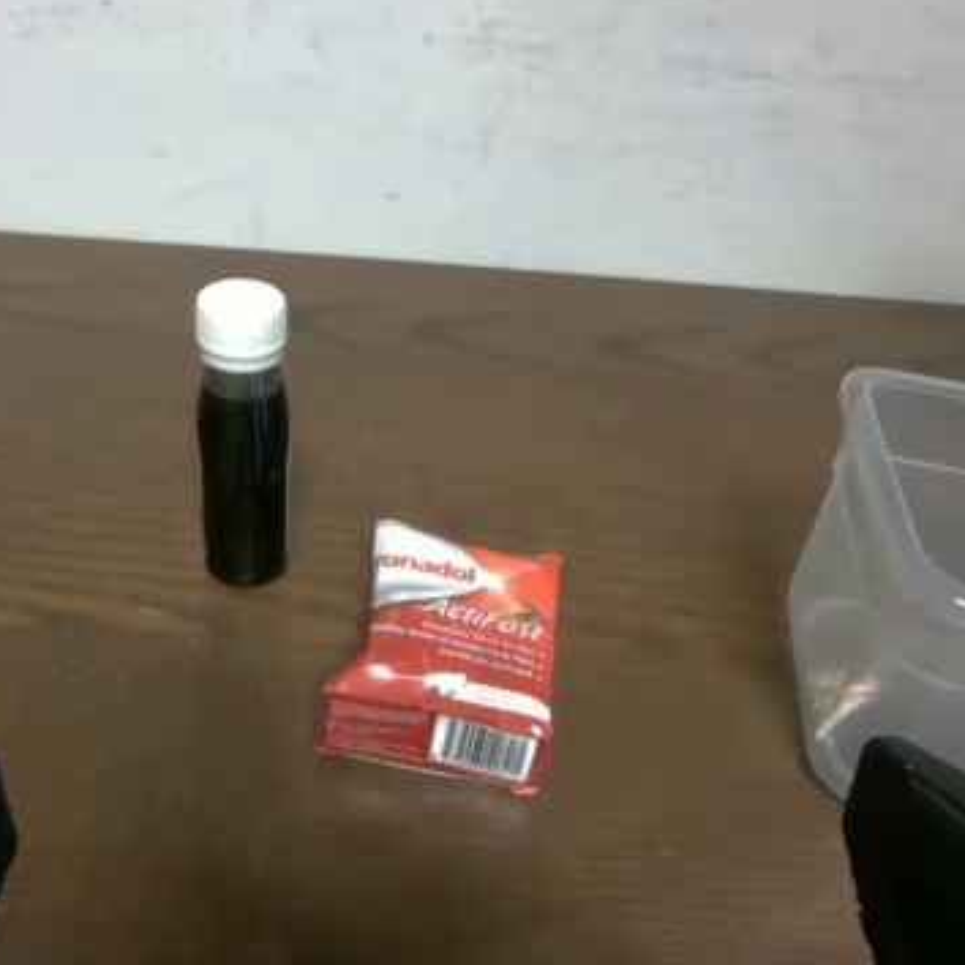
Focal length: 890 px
Quick one: is the white cap under 3 inches wide? (Y/N) -> Y.
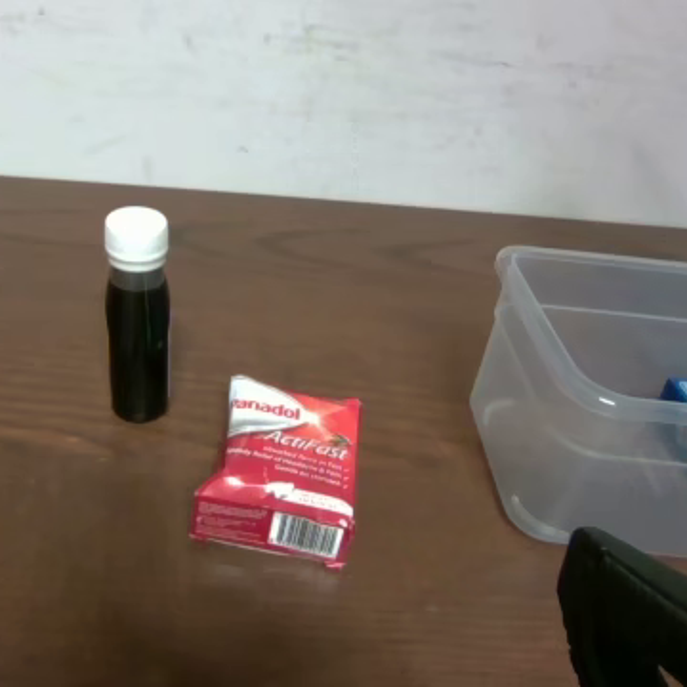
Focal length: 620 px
Quick one: is the red Panadol packet under 3.9 inches wide? (Y/N) -> Y.
